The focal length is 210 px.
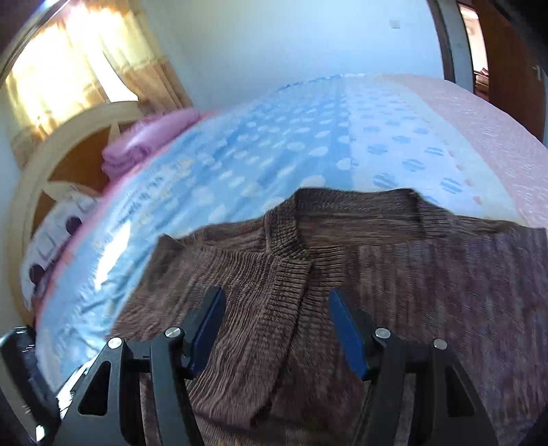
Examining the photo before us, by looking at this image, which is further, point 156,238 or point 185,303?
point 156,238

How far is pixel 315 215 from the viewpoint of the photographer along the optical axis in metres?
0.196

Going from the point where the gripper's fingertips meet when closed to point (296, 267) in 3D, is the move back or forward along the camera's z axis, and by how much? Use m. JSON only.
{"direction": "forward", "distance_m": 0.034}

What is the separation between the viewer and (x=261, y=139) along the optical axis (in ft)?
1.397

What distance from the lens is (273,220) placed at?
0.209m

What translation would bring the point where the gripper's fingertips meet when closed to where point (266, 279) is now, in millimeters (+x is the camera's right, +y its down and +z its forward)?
(-9, -1, 39)

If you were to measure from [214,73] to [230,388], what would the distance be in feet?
8.091

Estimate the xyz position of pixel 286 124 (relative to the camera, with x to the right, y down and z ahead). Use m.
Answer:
(0.024, -0.259, 0.441)

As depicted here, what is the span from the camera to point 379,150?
254 mm

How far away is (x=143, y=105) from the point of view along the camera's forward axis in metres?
1.091

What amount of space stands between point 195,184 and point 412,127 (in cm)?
42.5

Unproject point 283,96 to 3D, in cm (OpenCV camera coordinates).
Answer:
(3.1, -57.8, 73.8)

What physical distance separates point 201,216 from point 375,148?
0.273 meters

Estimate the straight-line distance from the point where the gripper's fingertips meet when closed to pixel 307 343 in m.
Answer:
0.038

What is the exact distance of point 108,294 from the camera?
0.242 m

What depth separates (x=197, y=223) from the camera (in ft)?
0.942

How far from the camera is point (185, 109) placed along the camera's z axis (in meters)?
1.098

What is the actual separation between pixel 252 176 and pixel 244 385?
0.284m

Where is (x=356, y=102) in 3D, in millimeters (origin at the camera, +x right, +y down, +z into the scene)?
(208, -347, 437)

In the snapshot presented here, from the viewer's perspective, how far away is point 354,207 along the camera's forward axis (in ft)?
0.627

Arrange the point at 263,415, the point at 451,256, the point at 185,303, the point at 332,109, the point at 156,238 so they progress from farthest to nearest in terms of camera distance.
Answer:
1. the point at 332,109
2. the point at 156,238
3. the point at 185,303
4. the point at 451,256
5. the point at 263,415

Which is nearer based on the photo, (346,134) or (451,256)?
(451,256)

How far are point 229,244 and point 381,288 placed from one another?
0.500 feet

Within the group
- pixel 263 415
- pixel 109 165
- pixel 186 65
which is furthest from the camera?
pixel 186 65

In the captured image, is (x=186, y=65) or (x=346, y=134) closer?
(x=346, y=134)

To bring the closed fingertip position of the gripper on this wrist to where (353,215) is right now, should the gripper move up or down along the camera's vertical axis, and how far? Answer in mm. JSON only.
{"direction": "up", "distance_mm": 55}

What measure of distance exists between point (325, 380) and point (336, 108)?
0.523m
